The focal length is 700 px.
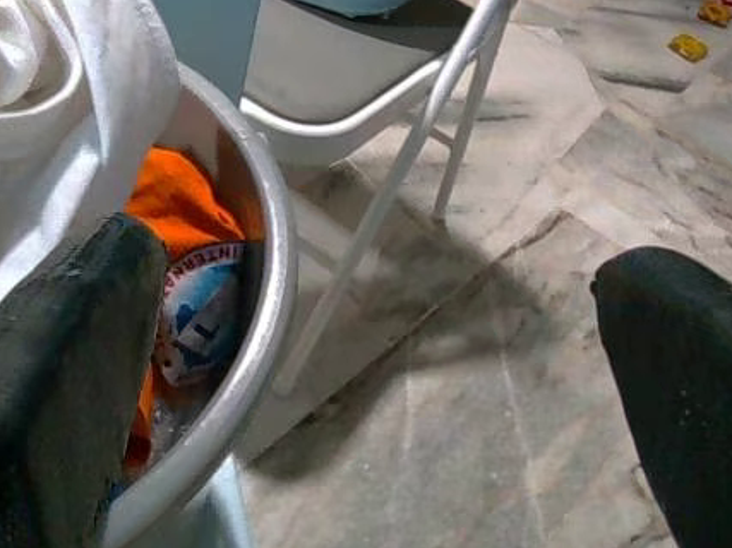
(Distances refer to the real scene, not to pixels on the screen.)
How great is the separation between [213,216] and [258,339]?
0.09 metres

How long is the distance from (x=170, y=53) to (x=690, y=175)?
1285 mm

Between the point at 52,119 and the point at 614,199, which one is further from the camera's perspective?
the point at 614,199

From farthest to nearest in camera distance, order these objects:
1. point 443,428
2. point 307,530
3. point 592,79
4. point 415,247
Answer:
point 592,79, point 415,247, point 443,428, point 307,530

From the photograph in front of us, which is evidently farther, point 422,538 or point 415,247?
point 415,247

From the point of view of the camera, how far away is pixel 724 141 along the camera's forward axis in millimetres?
1404

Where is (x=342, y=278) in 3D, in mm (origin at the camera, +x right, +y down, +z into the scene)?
(-31, 5, 847)

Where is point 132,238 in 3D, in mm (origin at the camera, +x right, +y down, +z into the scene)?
(-31, -5, 90)

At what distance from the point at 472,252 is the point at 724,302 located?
1.03m

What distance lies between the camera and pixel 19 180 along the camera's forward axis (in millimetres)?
202

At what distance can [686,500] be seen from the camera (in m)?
0.08

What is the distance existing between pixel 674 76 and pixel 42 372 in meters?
1.67

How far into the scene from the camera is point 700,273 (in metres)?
0.09

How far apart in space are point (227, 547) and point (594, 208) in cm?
90.2

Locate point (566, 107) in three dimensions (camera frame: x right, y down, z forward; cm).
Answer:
(39.6, -33.2, 137.7)

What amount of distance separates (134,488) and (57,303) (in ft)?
0.60

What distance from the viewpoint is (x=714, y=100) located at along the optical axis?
1.49 m

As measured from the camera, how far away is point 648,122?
4.571ft

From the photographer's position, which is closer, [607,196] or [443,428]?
[443,428]

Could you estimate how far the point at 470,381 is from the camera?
3.188 ft

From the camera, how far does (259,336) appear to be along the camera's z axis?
0.28m

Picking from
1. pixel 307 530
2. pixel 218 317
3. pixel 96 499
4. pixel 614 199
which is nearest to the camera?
pixel 96 499

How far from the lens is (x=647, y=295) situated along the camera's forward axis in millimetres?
91
